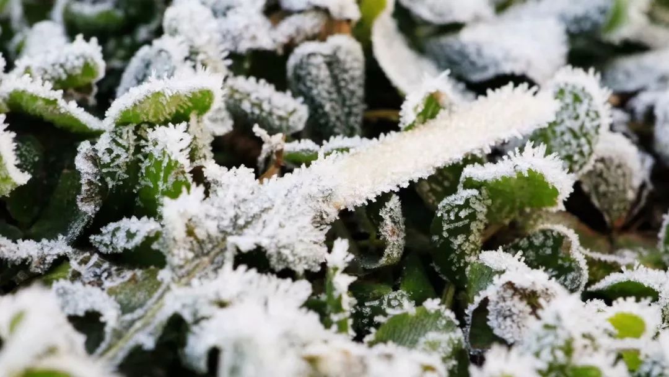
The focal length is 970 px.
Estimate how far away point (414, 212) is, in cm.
12.8
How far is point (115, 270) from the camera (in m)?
0.11
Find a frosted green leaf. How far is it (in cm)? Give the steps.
Position in the image: (494, 203)
Edges: (433, 255), (556, 157)
Apparent span = √((556 − 433)² + (255 − 157)²) = 157 px
Actual span ≈ 1.9 cm
Depth = focal length × actual span / apparent span = 970 × 1.9 / 157 = 11.7 cm
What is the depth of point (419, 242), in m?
0.12
